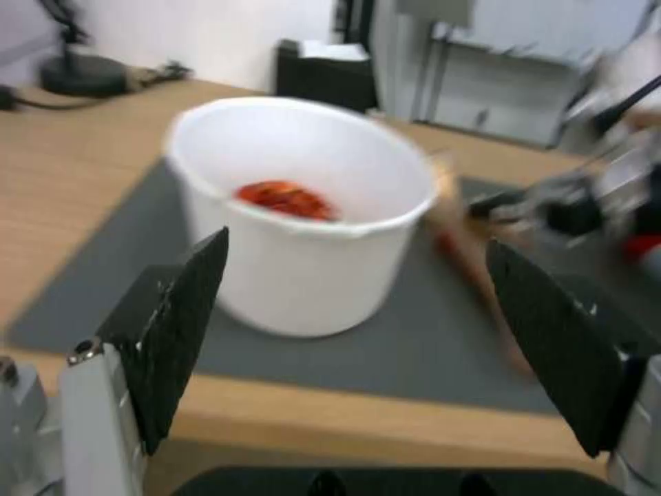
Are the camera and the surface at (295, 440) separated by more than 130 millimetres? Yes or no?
Yes
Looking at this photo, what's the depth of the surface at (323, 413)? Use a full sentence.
In this image, the depth of the surface at (323, 413) is roughly 230 millimetres.
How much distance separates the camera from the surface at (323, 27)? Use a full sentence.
The surface at (323, 27) appears at a camera distance of 761 millimetres.
